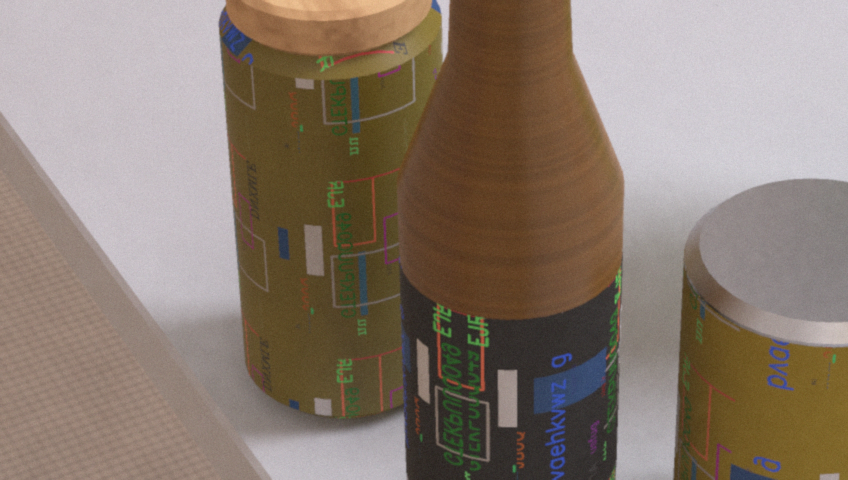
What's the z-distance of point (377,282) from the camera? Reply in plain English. Estimated at 78.4 cm.
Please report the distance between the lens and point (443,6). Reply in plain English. I'd say 102.2 cm.
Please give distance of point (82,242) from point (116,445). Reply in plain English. I'd say 116.8 cm.
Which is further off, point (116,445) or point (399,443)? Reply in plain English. My answer is point (116,445).
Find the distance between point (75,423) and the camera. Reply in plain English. It's about 208.3 cm away.
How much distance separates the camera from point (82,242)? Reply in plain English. Looks like 91.0 cm.
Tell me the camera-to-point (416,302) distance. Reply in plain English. That's 68.6 cm.
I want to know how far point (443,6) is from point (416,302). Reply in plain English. Straight line: 35.3 cm.
